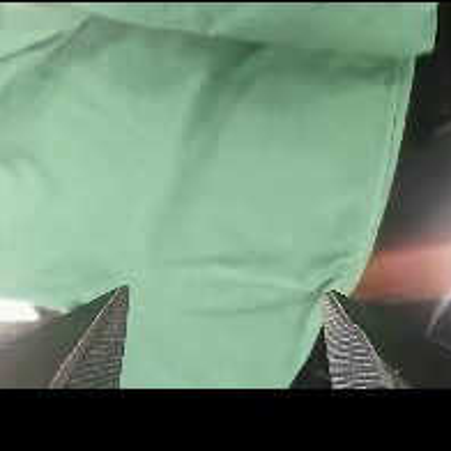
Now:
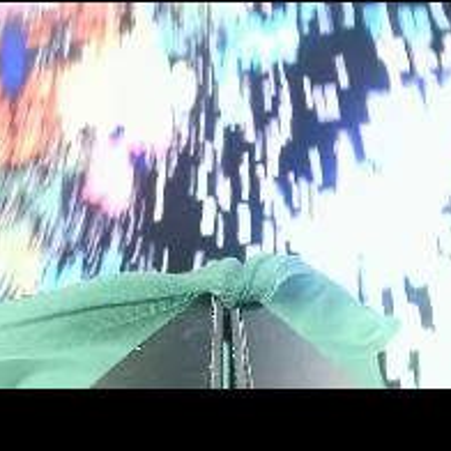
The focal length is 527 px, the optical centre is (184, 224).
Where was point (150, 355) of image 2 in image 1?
on the gripper
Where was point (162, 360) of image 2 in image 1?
on the gripper
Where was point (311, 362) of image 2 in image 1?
on the gripper
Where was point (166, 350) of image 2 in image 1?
on the gripper
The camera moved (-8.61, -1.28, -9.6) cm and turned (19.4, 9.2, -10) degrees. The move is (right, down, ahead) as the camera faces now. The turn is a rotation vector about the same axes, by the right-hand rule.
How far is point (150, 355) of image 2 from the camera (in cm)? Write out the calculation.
In image 1: it moves with the camera, so can't triangulate
Depth ≈ 11.2 cm
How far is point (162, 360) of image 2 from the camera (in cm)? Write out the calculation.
In image 1: it moves with the camera, so can't triangulate
Depth ≈ 11.0 cm
